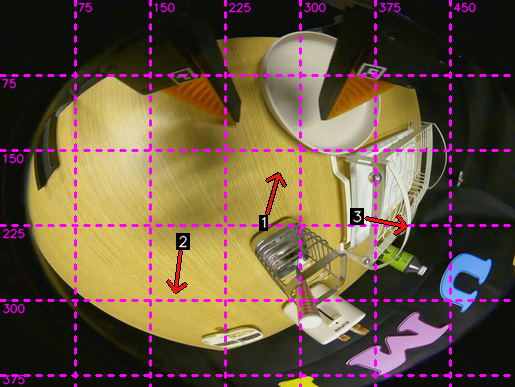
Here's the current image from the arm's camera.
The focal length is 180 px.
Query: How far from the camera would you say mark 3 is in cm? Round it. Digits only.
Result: 53
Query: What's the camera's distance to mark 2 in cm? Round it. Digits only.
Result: 19
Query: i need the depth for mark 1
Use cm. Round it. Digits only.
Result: 20
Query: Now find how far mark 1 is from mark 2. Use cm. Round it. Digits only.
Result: 23
